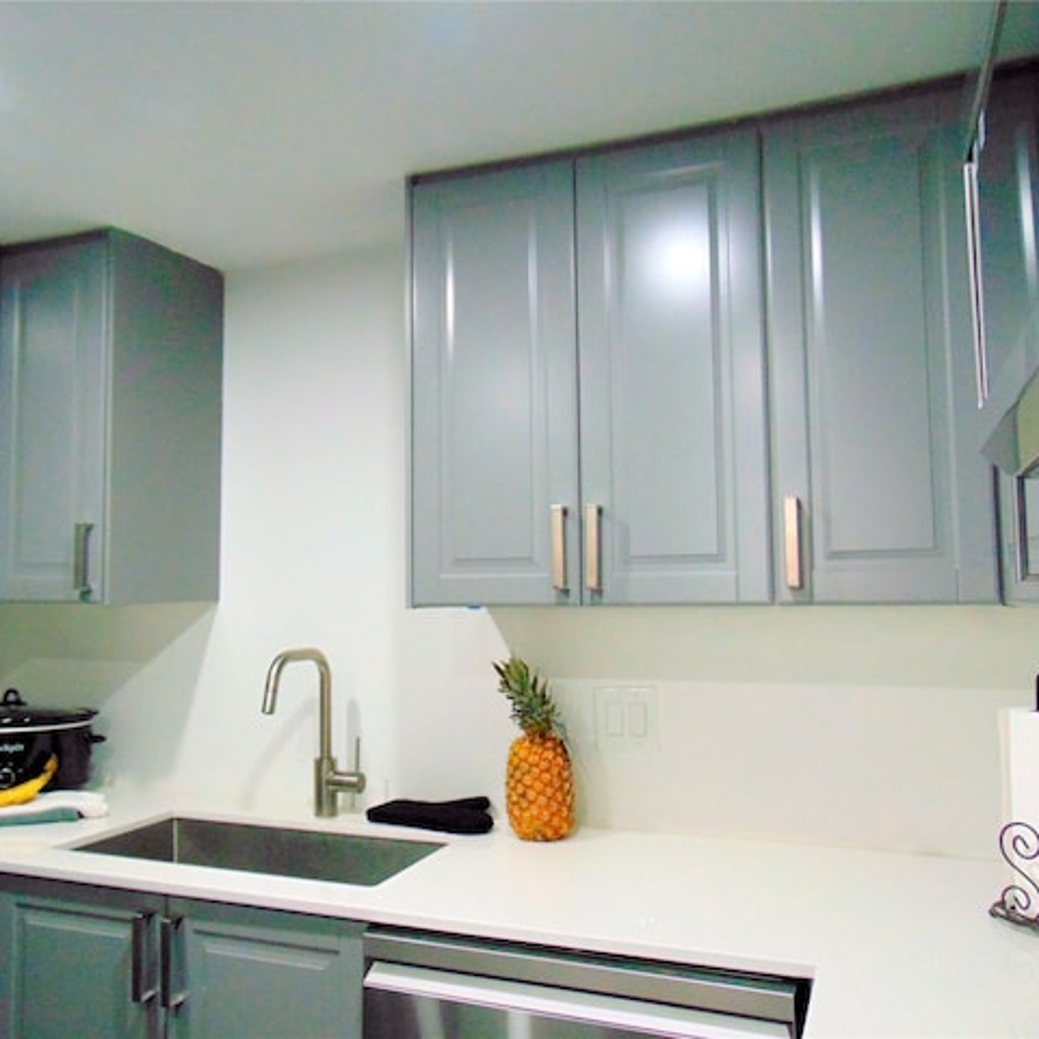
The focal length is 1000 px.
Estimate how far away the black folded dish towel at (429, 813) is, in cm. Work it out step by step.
Opposite edges: (366, 816), (493, 816)
Actual size ≈ 27.4 cm
Size in the image = 493 - 366 = 127 px
Distance = focal length * actual size / size in the image = 1000 * 27.4 / 127 = 215.7 cm
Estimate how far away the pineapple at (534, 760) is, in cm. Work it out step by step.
Opposite edges: (524, 661), (540, 843)
Actual size ≈ 37.6 cm
Size in the image = sqrt((540 - 524)^2 + (843 - 661)^2) = 183 px
Distance = focal length * actual size / size in the image = 1000 * 37.6 / 183 = 205.5 cm
